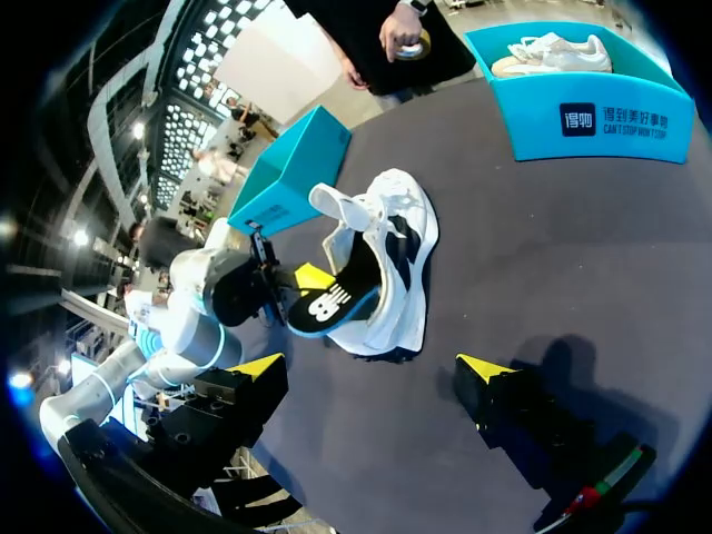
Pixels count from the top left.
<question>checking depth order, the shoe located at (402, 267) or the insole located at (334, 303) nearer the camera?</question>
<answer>The insole</answer>
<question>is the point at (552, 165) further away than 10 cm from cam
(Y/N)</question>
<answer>Y</answer>
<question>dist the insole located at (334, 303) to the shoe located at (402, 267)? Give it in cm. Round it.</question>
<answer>~10 cm</answer>
